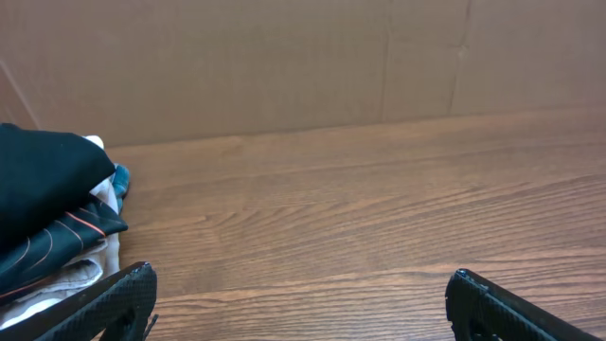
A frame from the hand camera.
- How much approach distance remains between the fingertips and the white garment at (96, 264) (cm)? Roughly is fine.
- Approx. 13cm.
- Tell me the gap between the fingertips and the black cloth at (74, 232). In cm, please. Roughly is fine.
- Approx. 24cm.
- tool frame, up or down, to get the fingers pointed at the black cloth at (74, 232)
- Down.
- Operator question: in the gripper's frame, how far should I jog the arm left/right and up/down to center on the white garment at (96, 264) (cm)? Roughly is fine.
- Left by 18cm, down by 12cm.
